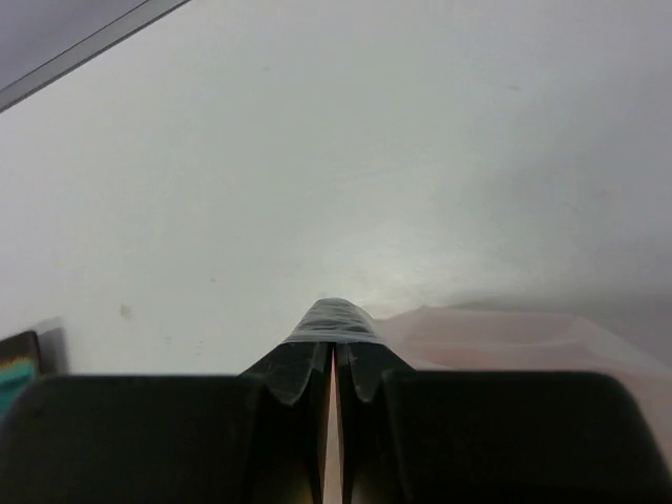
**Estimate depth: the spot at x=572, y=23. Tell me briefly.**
The camera is separated from the spot at x=572, y=23 by 208 millimetres.

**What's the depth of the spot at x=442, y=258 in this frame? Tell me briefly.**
In camera coordinates, the spot at x=442, y=258 has a depth of 232 millimetres.

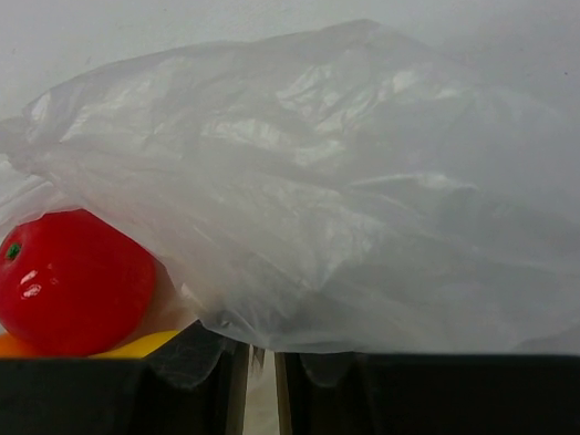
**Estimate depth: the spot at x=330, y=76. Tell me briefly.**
The camera is separated from the spot at x=330, y=76 by 218 millimetres.

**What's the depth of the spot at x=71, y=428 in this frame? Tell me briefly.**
In camera coordinates, the spot at x=71, y=428 has a depth of 29 millimetres.

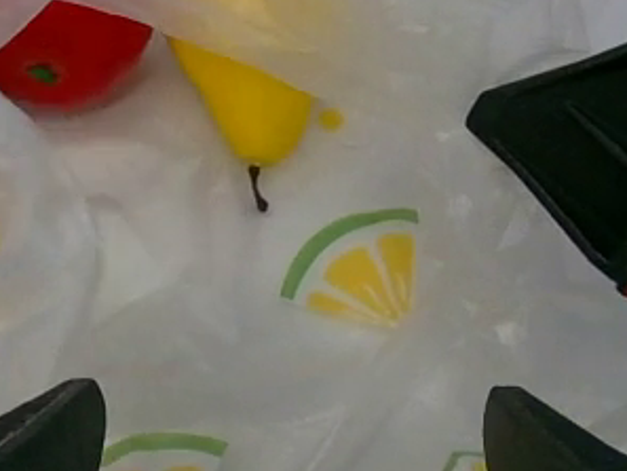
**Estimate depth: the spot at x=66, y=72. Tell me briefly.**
The camera is separated from the spot at x=66, y=72 by 330 millimetres.

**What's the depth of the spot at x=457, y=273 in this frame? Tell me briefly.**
In camera coordinates, the spot at x=457, y=273 has a depth of 336 millimetres.

